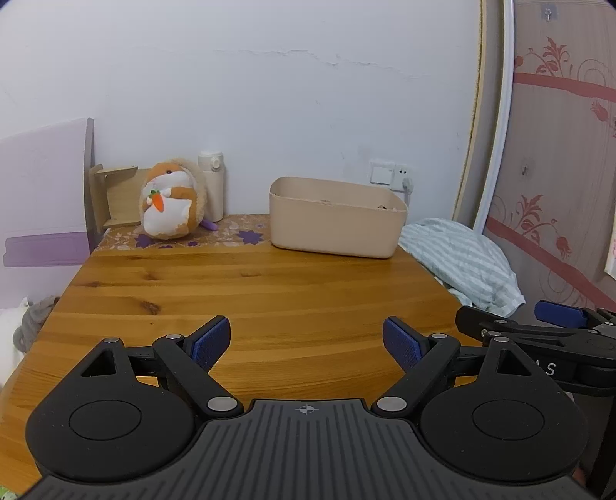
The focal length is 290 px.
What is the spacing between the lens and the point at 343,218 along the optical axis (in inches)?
21.73

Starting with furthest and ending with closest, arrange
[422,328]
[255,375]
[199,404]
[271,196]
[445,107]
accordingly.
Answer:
1. [445,107]
2. [271,196]
3. [422,328]
4. [255,375]
5. [199,404]

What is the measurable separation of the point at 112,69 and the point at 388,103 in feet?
2.527

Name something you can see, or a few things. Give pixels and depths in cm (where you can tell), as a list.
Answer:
- hamster plush [173,204]: 54.1 cm
- wooden table [250,292]: 45.9 cm
- beige plastic bin [335,219]: 55.4 cm
- cream bottle [212,185]

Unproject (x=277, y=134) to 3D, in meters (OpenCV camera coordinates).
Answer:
(-0.077, -0.310, 0.703)

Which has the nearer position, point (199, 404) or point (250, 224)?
point (199, 404)

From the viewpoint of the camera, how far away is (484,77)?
0.713 metres

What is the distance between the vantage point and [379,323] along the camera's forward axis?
418mm

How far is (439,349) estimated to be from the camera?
87mm

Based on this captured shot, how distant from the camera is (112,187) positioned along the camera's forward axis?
0.609 meters

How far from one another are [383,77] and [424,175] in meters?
0.344

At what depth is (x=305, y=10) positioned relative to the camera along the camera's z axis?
1.801 ft

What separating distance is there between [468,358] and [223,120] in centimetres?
72.7

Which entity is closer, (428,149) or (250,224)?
(250,224)

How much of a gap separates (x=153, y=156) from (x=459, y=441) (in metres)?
0.791

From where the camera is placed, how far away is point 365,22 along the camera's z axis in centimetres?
59.2

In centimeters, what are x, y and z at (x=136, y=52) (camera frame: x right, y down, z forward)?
(-42.9, -50.6, 49.3)

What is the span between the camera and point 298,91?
25.98 inches
